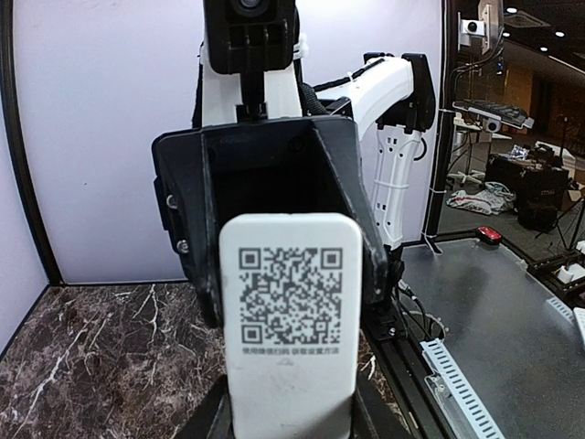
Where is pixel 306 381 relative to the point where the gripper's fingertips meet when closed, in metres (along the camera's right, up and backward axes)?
(0.003, 0.011, 0.015)

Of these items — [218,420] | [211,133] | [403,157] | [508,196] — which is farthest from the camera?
[508,196]

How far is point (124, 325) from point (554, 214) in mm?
3599

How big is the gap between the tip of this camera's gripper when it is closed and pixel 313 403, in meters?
0.016

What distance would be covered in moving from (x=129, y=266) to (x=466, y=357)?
0.758 meters

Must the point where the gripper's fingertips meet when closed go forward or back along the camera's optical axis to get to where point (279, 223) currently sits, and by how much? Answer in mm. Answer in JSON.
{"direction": "back", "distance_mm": 17}

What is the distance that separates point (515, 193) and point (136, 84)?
3.659 metres

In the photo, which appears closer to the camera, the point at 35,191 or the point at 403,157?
the point at 403,157

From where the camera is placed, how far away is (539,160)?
9.200 feet

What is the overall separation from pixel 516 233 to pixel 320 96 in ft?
10.051

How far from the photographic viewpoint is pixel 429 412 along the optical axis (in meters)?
0.355

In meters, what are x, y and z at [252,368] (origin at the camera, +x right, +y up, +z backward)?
(-0.009, -0.039, -0.077)

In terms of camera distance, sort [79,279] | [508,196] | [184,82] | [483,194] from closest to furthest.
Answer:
[184,82] < [79,279] < [508,196] < [483,194]

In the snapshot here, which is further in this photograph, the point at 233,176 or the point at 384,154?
the point at 384,154

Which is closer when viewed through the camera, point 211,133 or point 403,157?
point 211,133

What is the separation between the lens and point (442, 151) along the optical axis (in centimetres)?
69.2

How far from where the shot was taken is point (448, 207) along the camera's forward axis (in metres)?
3.001

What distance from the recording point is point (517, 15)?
10.745 feet

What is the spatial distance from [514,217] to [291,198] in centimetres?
360.4

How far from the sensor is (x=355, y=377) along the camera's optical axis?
78 mm

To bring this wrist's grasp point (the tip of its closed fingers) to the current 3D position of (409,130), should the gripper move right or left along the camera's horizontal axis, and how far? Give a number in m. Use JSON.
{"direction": "right", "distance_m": 0.181}

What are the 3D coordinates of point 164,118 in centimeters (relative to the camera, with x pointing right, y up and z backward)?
(-24.8, 21.2, -59.5)

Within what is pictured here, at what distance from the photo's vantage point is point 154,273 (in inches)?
28.67

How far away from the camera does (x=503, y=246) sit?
75.4cm

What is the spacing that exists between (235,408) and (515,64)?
569.5cm

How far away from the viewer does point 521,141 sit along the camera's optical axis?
12.350 ft

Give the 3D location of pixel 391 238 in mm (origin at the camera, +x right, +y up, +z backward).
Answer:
(169, -28, -477)
